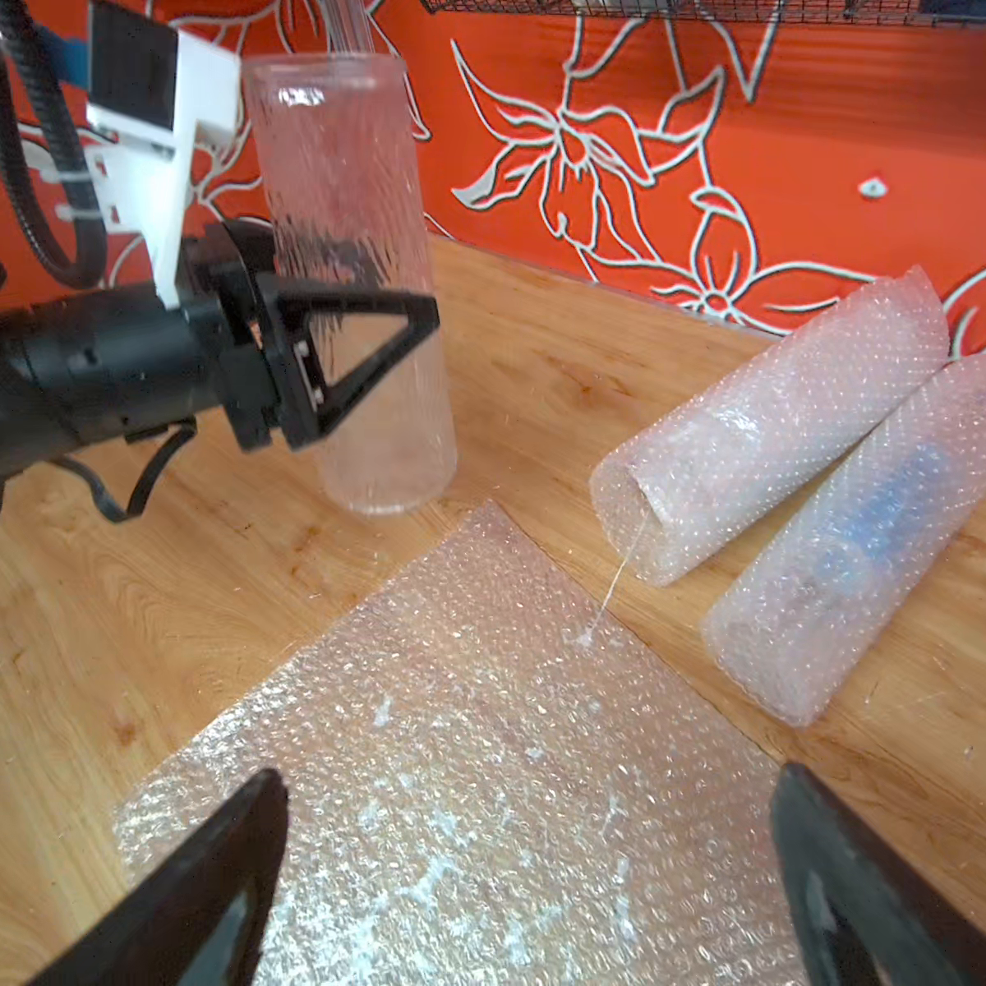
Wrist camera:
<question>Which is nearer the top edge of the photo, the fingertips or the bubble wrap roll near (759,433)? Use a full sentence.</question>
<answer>The bubble wrap roll near (759,433) is nearer the top of the photo than the fingertips.</answer>
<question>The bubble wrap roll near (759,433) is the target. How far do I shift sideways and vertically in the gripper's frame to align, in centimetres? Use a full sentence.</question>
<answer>The sideways and vertical offset from the gripper's axis to the bubble wrap roll near (759,433) is 15.5 centimetres to the right and 5.5 centimetres down.</answer>
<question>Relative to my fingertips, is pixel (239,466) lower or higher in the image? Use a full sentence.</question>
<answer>Pixel (239,466) is higher in the image.</answer>
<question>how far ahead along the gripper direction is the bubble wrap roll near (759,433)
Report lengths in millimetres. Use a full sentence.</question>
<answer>The along-axis distance from the fingertips to the bubble wrap roll near (759,433) works out to 297 millimetres.</answer>
